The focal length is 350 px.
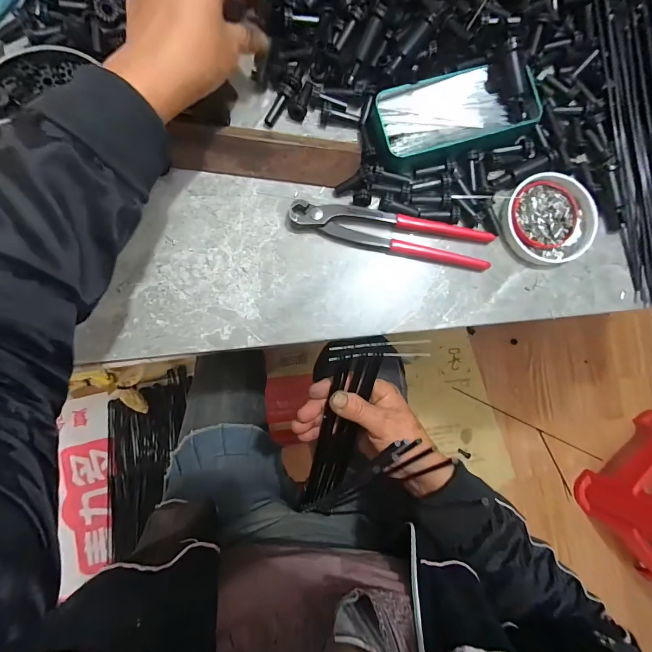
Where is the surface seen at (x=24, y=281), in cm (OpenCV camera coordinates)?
(-16.5, -2.4, 19.1)

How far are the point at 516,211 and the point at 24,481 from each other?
1.384 feet

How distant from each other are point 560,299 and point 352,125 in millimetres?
274

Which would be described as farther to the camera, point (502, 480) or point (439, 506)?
point (502, 480)

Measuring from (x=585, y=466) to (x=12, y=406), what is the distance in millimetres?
1595

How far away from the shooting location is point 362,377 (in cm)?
33.0

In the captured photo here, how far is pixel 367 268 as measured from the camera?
1.137 feet

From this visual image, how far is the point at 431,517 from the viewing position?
337 millimetres

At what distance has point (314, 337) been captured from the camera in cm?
33.8

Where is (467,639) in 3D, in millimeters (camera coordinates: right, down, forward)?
(85, 189, 210)

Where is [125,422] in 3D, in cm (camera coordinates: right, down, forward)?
(-62.2, 30.1, 108.2)

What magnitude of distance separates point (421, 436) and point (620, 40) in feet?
1.48

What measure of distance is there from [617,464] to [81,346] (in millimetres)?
1599

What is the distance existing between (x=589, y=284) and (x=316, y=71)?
0.35 meters

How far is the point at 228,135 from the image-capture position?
32.2cm

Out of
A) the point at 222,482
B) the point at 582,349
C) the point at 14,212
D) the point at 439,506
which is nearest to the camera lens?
the point at 14,212

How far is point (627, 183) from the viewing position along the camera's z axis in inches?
13.98

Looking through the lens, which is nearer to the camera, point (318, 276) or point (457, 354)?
point (318, 276)

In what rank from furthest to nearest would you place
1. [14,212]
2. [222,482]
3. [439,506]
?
1. [222,482]
2. [439,506]
3. [14,212]

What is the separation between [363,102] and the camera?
0.35 meters

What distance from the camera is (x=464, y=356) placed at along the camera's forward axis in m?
1.16

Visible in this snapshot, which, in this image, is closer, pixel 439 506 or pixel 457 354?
pixel 439 506

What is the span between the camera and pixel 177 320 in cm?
33.0
